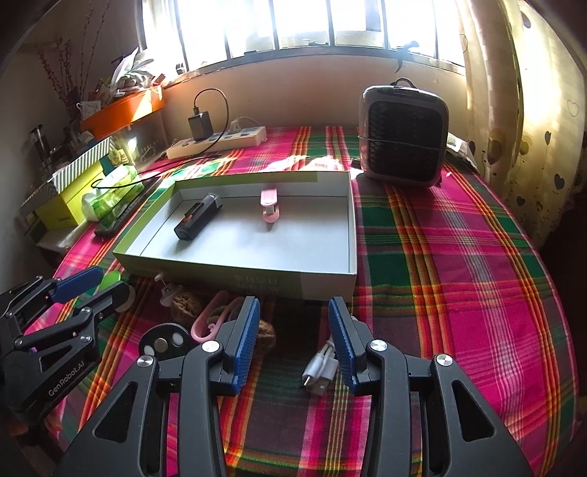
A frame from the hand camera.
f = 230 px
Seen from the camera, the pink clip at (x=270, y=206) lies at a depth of 23.6 centimetres.
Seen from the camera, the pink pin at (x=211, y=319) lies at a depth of 15.4 centimetres.
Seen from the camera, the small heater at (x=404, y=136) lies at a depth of 22.5 centimetres.
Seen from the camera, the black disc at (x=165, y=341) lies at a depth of 13.0 centimetres.
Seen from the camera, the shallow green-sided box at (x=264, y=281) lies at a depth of 16.2 centimetres.
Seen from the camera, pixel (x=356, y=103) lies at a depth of 47.3 centimetres.
